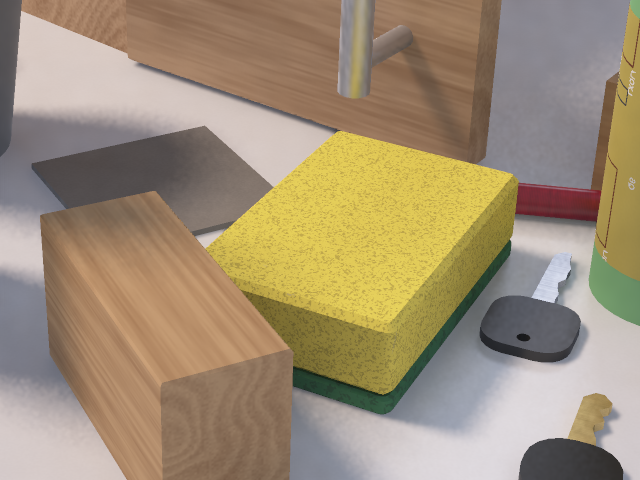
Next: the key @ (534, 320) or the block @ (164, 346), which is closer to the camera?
The block.
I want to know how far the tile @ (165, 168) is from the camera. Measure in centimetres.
~51.3 centimeters.
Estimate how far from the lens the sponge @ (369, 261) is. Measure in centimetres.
~41.2 centimeters.
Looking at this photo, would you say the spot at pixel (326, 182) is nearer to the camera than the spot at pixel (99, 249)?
Nope.
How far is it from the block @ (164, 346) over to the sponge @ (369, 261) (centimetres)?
~8.7 centimeters.
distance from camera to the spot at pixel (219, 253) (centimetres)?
~41.3 centimeters.
